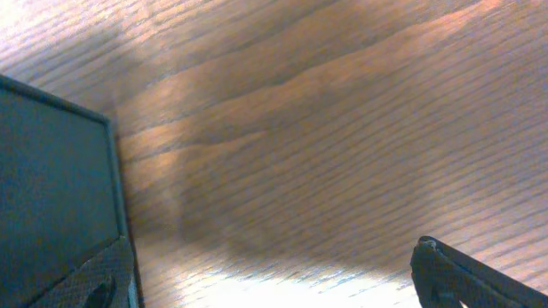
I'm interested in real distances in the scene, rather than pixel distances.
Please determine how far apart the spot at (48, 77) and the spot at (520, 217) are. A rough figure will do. approx. 252 millimeters
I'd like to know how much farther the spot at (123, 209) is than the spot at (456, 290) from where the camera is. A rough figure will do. approx. 59 millimeters
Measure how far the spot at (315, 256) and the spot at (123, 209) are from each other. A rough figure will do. approx. 93 millimeters
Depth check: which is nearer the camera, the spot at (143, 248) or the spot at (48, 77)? the spot at (143, 248)
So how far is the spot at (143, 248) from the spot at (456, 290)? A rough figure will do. approx. 133 millimeters
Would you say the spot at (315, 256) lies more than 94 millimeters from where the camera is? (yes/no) yes
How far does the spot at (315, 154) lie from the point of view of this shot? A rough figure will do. approx. 139 millimeters
